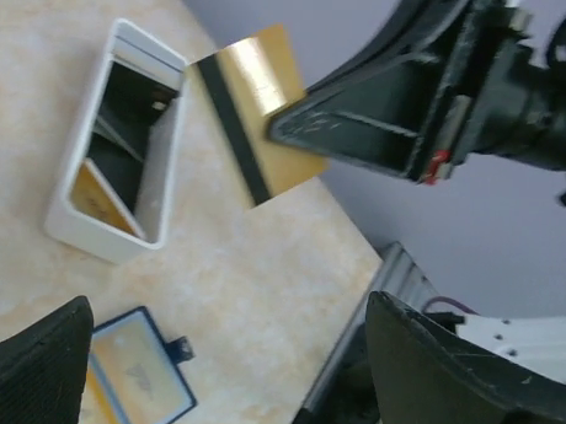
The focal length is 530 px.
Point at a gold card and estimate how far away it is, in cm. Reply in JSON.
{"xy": [247, 76], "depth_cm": 26.0}
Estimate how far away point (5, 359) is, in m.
0.096
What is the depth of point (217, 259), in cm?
59.0
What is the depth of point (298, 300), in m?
0.648
